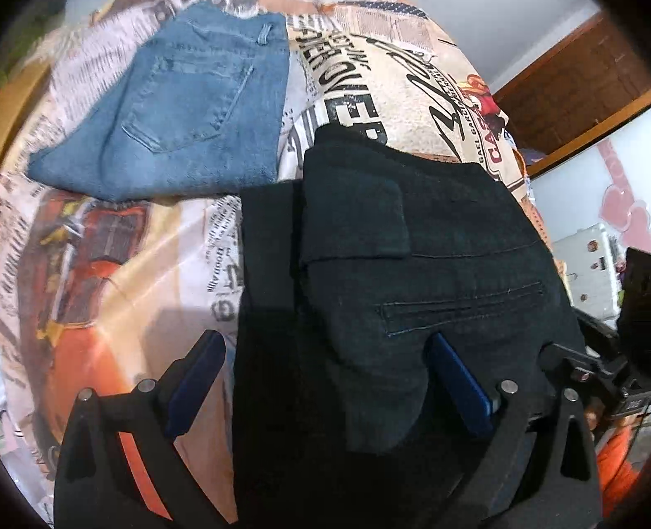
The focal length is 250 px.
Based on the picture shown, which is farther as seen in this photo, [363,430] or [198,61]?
[198,61]

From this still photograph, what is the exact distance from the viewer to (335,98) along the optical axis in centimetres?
18.4

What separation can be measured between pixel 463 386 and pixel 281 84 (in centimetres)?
27.1

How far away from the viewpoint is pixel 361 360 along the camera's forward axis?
96mm

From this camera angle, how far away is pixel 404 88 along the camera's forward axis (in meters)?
0.211

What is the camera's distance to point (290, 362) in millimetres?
109

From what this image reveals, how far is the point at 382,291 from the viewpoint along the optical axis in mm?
106

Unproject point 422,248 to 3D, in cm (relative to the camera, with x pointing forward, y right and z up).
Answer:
(11.7, 4.7, 0.8)

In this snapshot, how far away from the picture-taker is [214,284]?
0.156 meters

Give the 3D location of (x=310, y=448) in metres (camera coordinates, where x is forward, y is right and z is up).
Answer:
(0.089, -0.007, -0.079)

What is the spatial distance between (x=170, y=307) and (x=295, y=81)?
0.243 metres

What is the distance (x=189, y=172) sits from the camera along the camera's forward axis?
0.532 feet

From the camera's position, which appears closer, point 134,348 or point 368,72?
point 134,348

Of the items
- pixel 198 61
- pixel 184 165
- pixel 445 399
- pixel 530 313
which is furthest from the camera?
pixel 198 61

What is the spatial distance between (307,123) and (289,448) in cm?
22.0

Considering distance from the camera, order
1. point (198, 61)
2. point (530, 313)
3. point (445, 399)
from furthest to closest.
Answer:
point (198, 61) → point (530, 313) → point (445, 399)

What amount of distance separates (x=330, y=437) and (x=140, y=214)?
0.653 ft

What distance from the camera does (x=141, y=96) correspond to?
158 millimetres

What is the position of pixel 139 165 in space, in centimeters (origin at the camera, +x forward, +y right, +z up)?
(15.1, -14.9, 7.9)

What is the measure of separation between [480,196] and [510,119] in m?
2.221

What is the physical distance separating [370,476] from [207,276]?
0.150m

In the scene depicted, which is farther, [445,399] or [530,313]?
[530,313]

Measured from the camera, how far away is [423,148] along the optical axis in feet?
0.618
